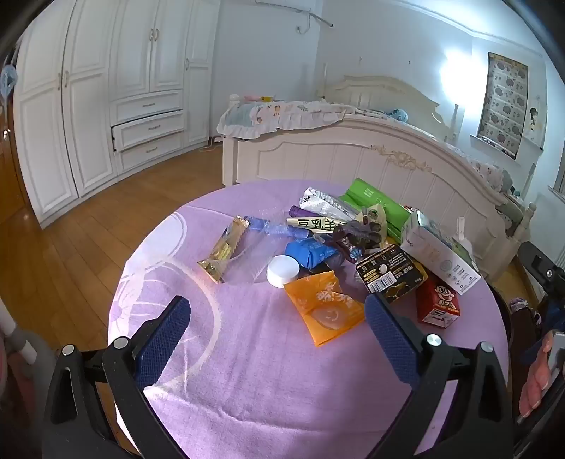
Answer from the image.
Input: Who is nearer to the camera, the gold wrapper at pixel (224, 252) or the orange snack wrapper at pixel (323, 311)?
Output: The orange snack wrapper
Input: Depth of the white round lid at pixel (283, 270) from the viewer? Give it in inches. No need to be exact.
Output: 9 inches
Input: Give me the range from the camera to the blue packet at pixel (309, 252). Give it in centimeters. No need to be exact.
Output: 23 centimeters
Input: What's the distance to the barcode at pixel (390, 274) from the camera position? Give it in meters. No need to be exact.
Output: 0.20 meters
